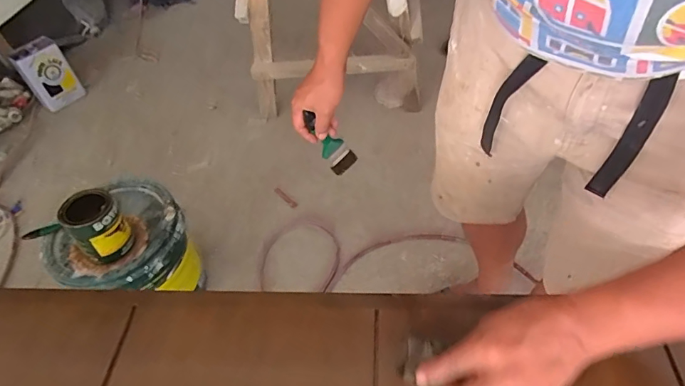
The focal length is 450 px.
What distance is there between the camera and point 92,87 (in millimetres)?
1987

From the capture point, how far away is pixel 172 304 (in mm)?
549

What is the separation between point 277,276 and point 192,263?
239 mm

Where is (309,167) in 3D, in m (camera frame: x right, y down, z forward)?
(-0.117, -0.092, 1.580)

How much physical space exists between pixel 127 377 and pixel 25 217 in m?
1.37

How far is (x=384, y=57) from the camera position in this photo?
59.52 inches

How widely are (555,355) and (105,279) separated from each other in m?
0.89

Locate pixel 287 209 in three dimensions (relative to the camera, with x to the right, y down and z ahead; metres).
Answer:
(-0.182, 0.053, 1.482)

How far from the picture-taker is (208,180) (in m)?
1.64

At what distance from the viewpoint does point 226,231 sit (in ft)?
4.83

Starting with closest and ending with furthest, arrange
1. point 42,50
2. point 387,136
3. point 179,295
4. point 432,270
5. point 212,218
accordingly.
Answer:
point 179,295, point 432,270, point 212,218, point 387,136, point 42,50

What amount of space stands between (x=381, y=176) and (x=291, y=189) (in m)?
0.31

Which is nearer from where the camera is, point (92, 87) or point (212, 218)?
point (212, 218)

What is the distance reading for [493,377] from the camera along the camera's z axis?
1.282ft

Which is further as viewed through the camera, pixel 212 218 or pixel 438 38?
pixel 438 38

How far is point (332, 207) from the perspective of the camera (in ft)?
4.71

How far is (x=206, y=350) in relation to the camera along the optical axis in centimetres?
51.2

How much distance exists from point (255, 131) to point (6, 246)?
0.91 metres

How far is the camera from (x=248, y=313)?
1.735 feet

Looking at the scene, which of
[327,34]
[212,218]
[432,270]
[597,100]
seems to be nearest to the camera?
[597,100]

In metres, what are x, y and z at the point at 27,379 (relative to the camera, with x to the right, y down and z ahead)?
(-0.360, 0.213, 0.512)

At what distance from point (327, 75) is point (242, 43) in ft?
4.94
